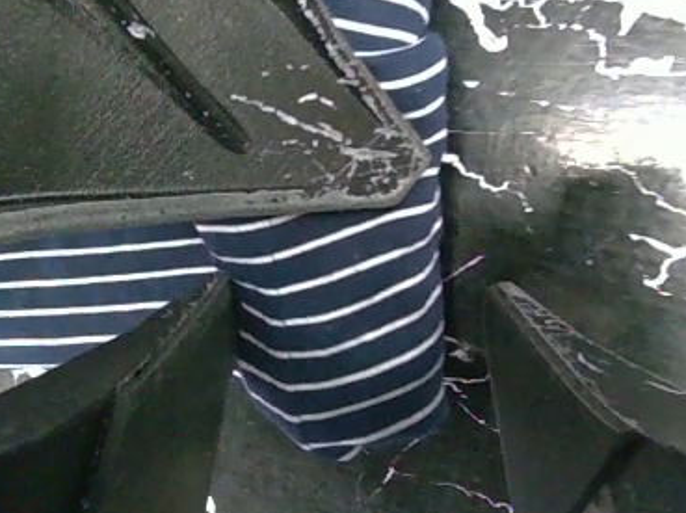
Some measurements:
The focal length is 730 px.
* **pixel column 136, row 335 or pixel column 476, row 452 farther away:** pixel column 476, row 452
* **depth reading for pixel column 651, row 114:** 14.2 cm
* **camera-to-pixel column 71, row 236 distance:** 17.8 cm
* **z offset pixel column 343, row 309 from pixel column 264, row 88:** 3.2 cm
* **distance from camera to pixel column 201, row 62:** 10.3 cm
